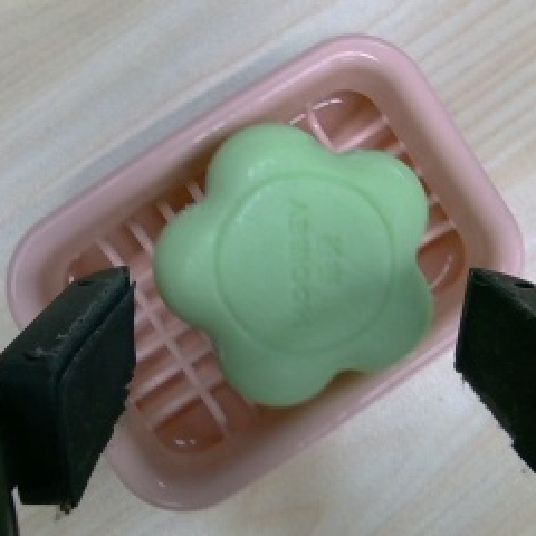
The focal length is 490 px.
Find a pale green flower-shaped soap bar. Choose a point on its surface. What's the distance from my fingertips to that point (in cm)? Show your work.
Where the fingertips would meet: pixel (296, 300), depth: about 11.4 cm
Pale green flower-shaped soap bar: pixel (289, 273), depth: about 10.4 cm
Ahead = object depth - fingertip depth = 10.4 - 11.4 = -1.0 cm
Right of the fingertips: about -0.2 cm
Down from the fingertips: about -0.6 cm
Total distance = sqrt(ahead^2 + right^2 + down^2) = sqrt((-1.0)^2 + (-0.2)^2 + (-0.6)^2) = 1.2 cm
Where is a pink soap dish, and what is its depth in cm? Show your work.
Position in the image: (197, 441)
Opposite edges: (178, 132), (355, 411)
Size in pixels = sqrt((355 - 178)^2 + (411 - 132)^2) = 330 px
Actual size: about 8.4 cm
Distance from the camera = focal length * actual size / size in pixels = 490 * 8.4 / 330 = 12.5 cm
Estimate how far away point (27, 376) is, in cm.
6.5
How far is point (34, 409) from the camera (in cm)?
6.6
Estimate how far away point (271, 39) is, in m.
0.154
